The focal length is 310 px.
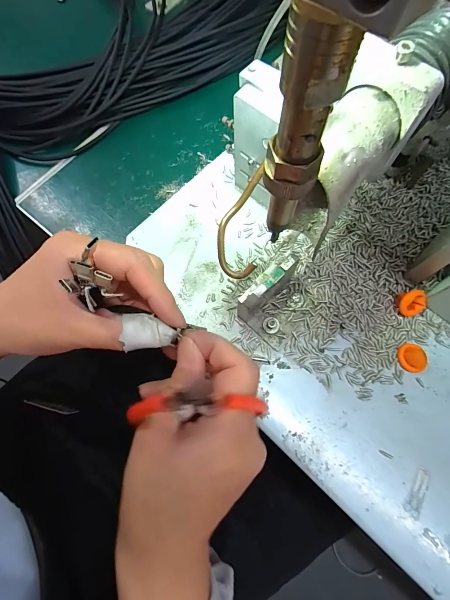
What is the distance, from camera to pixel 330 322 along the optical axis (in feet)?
0.753

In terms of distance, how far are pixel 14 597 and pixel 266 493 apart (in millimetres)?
305

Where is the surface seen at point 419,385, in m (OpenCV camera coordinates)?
(0.136, 0.060, 0.215)

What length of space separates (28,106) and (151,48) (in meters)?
0.132

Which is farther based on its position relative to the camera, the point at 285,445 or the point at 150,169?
the point at 150,169

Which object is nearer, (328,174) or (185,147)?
(328,174)

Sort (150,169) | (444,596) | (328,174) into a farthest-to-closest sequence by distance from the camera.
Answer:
(150,169)
(444,596)
(328,174)

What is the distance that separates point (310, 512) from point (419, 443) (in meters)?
0.236

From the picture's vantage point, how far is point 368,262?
0.242 meters

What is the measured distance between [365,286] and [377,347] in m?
0.047

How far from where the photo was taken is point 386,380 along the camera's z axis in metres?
0.217

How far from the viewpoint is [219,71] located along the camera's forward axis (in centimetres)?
32.7

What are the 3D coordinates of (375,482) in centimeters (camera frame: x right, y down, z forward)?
(9.6, 11.7, 19.7)

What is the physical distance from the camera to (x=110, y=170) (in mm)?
299

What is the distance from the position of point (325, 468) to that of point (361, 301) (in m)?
0.119

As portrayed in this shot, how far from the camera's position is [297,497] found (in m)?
0.389

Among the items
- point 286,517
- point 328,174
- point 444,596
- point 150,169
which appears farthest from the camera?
point 286,517

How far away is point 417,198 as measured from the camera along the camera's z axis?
25.7 centimetres

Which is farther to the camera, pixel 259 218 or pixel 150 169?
pixel 150 169

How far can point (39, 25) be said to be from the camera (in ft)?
1.477

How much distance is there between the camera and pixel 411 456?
0.202 metres

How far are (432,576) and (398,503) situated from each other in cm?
3.8

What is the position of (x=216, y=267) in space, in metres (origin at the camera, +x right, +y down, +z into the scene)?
(-0.007, -0.026, 0.249)
